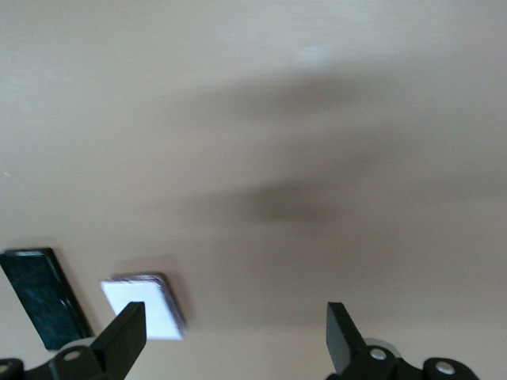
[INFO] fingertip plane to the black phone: 19.7 centimetres.
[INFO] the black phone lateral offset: 25.6 centimetres left.
